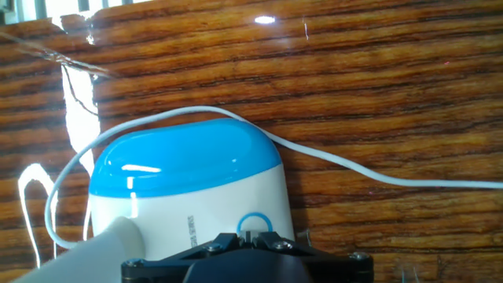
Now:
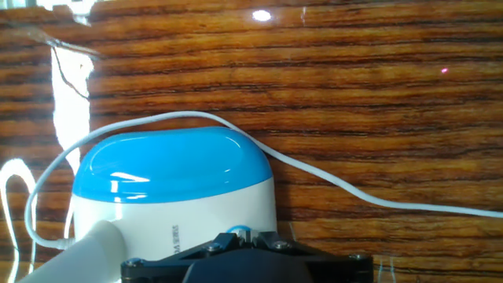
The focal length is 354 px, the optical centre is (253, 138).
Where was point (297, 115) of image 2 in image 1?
[302, 103]
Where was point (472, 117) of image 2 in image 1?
[476, 90]
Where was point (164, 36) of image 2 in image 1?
[168, 36]
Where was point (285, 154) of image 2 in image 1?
[293, 141]
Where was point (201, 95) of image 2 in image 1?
[207, 90]
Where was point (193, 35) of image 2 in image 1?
[196, 33]
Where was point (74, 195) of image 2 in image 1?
[90, 195]
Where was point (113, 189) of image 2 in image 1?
[129, 185]
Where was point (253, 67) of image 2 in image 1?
[255, 59]
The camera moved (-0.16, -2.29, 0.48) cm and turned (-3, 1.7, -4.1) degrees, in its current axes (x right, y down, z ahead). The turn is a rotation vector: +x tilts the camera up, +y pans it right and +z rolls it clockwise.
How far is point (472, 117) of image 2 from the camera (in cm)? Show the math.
Same point in image 1: (476, 90)
Lens distortion: small
With the camera's turn undone = (476, 90) rotated by (3, -1.7, 4.1) degrees = (467, 88)
Disparity in y = 88 − 117 = -29 px
Pixels from centre = 88 − 138 = -50 px
Depth = (focal length × move down − pixels from centre × move ahead) ÷ disparity = (354 × (-2.29) − (-50) × 0.48) ÷ (-29) = (-810.66 − (-24)) ÷ (-29) = -786.66 ÷ (-29) = 27.1 cm
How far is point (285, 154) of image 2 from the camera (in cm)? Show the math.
Same point in image 1: (293, 141)
Lens distortion: small
With the camera's turn undone = (293, 141) rotated by (3, -1.7, 4.1) degrees = (283, 125)
Disparity in y = 125 − 154 = -29 px
Pixels from centre = 125 − 138 = -13 px
Depth = (focal length × move down − pixels from centre × move ahead) ÷ disparity = (354 × (-2.29) − (-13) × 0.48) ÷ (-29) = (-810.66 − (-6.24)) ÷ (-29) = -804.42 ÷ (-29) = 27.7 cm
